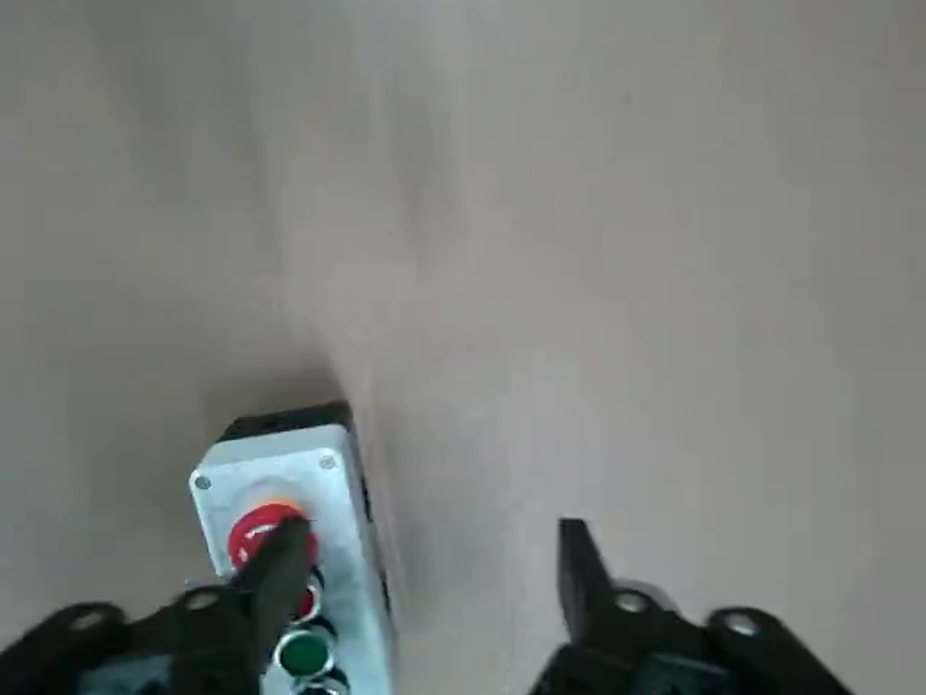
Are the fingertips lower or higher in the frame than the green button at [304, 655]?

higher

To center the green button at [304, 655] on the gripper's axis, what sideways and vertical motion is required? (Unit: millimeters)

left: 73mm, down: 111mm

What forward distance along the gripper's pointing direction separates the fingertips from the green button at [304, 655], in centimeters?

10.4cm

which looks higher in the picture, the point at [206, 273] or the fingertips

the point at [206, 273]

